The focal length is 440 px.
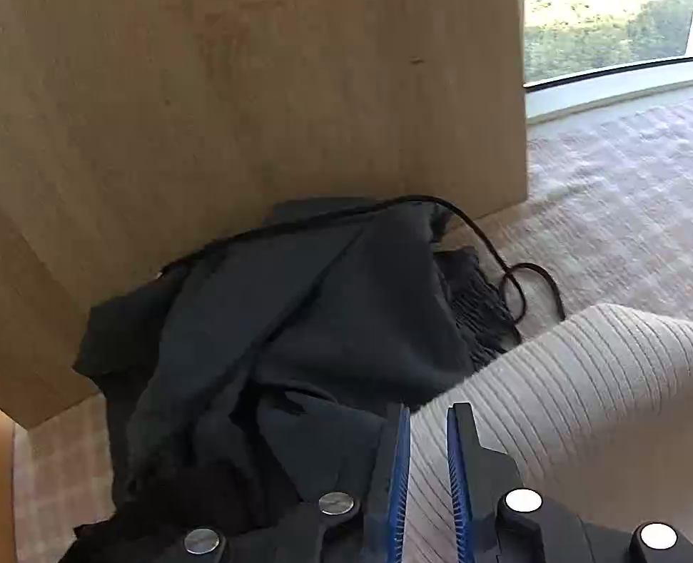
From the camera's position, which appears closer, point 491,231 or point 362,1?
point 362,1

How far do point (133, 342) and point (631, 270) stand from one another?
385 mm

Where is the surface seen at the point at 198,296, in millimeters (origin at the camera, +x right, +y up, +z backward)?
(-88, -8, -249)

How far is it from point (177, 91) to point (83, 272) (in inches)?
6.30

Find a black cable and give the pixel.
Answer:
[505, 269]

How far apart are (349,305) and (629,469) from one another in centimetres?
16.4

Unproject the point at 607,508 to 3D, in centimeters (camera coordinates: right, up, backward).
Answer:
(9.8, -9.0, -13.2)

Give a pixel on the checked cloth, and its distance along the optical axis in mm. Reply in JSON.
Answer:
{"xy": [683, 160], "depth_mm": 340}

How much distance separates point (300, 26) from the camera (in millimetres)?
252

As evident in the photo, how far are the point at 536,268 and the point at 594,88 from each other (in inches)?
11.73

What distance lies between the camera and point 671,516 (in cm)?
12.9

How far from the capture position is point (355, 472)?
8.9 cm

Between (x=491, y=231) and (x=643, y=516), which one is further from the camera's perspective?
(x=491, y=231)

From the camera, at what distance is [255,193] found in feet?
1.053

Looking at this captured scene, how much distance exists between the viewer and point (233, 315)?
0.238 metres

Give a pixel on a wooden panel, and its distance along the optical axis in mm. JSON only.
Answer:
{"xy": [183, 67], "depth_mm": 247}

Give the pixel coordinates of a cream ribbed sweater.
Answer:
(683, 409)

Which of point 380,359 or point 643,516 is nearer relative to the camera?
point 643,516

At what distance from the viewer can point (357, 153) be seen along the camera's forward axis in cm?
32.5

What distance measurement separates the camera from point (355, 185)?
34.1cm

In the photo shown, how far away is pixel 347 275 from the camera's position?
0.252m
